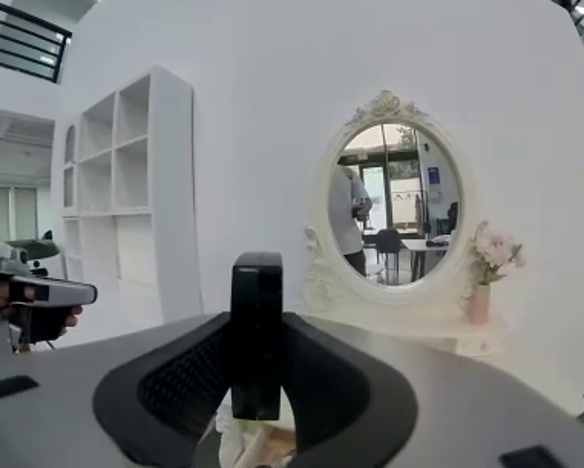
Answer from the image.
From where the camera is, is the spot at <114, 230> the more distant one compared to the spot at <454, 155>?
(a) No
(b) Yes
b

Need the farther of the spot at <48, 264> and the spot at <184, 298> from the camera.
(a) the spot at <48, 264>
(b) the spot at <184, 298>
a

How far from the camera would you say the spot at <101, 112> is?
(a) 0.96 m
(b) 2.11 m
a

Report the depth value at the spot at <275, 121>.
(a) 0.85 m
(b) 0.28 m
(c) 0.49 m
a

